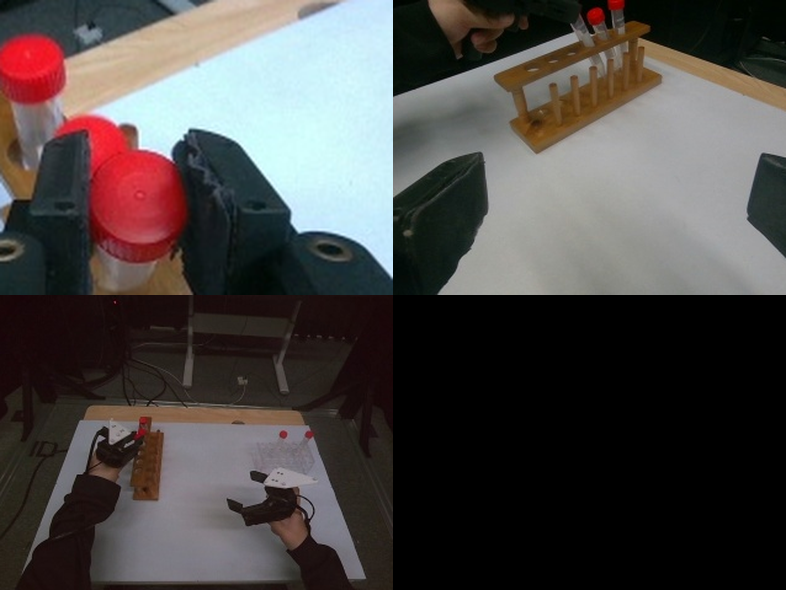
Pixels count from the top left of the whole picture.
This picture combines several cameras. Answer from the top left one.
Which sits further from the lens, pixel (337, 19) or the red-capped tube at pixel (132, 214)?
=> Pixel (337, 19) is further.
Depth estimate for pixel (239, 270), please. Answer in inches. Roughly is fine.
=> 3 inches, roughly.
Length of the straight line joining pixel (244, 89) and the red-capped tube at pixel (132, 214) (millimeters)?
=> Roughly 271 millimeters.
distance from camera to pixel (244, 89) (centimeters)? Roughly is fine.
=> It's about 35 centimeters away.
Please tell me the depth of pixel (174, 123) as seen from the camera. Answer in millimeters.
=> Close to 323 millimeters.
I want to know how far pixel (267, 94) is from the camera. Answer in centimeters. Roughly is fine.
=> It's 35 centimeters away.
